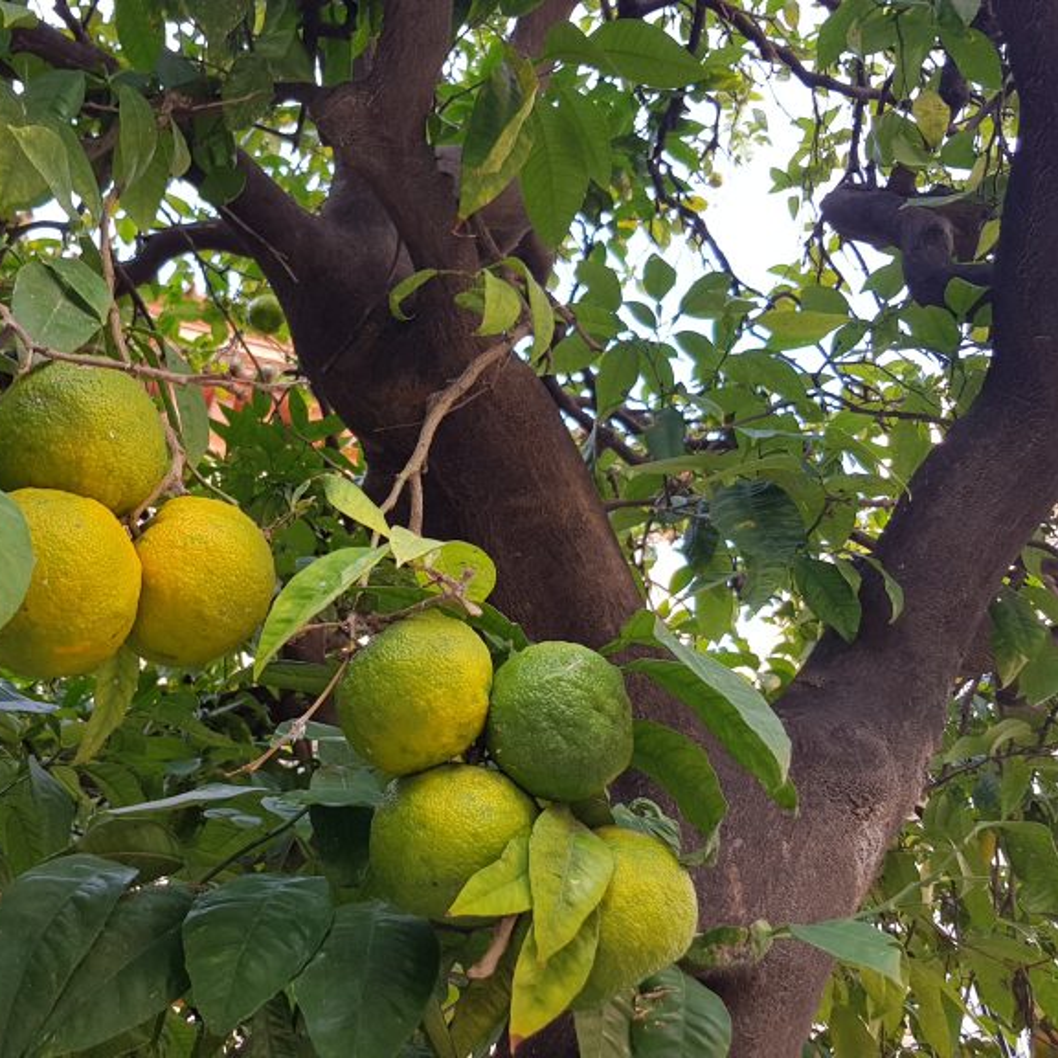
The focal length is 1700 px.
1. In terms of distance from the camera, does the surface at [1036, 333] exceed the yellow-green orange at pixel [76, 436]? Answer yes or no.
yes
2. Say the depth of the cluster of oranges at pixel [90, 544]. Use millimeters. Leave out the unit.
655
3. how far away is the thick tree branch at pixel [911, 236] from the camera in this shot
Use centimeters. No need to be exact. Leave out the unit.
151
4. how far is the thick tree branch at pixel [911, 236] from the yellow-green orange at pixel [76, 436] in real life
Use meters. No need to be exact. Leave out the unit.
1.05
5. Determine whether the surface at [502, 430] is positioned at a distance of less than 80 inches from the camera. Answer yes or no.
yes
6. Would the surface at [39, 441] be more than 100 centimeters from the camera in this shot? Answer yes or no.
no
